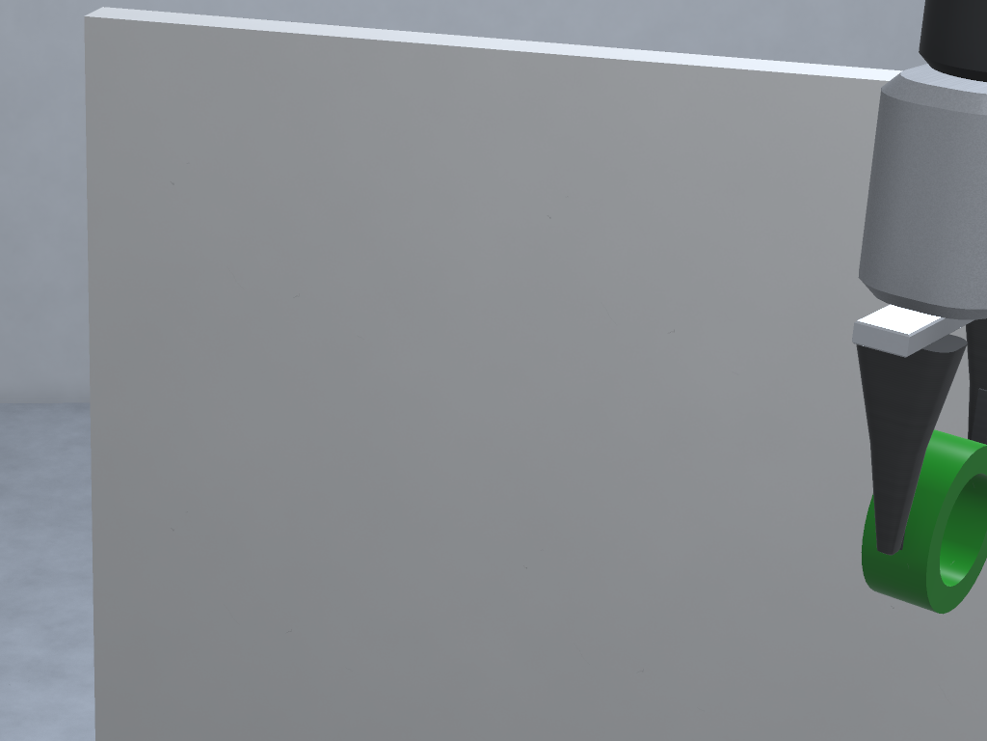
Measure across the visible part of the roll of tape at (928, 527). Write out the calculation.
Physical size ≈ 4.6 cm
Edges: (907, 602), (955, 436)
Apparent size = √((955 − 907)² + (602 − 436)²) = 173 px
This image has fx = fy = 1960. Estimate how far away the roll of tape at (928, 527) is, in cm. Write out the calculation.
Distance = focal length × physical size / apparent size = 1960 × 4.6 / 173 = 52.1 cm
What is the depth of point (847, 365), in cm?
67.3
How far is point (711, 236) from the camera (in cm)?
66.4
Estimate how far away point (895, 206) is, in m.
0.482
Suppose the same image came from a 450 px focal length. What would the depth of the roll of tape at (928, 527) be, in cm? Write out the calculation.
Distance = focal length × physical size / apparent size = 450 × 4.6 / 173 = 12.0 cm
